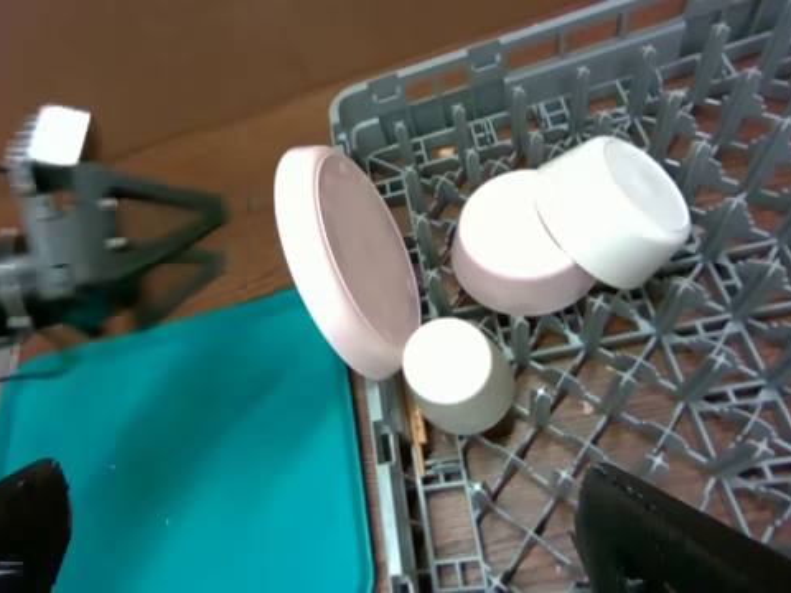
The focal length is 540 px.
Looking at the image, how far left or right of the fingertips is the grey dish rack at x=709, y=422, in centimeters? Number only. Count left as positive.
-27.6
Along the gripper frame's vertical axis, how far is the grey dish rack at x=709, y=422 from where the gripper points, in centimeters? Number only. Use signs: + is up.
-17.0
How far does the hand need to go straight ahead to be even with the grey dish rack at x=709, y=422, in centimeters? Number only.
23.8
